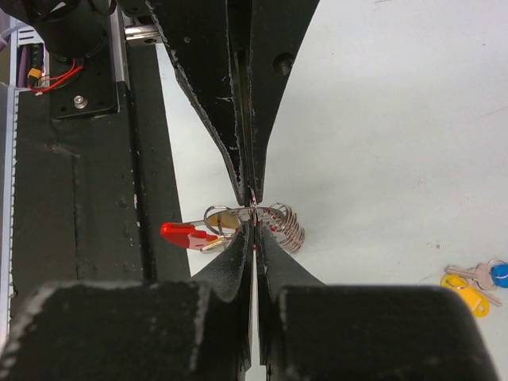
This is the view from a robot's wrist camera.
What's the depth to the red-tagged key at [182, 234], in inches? approx. 7.8 inches
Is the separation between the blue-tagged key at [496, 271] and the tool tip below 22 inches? yes
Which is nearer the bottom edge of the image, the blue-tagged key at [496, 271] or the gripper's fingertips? the blue-tagged key at [496, 271]
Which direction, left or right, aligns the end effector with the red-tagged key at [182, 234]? left
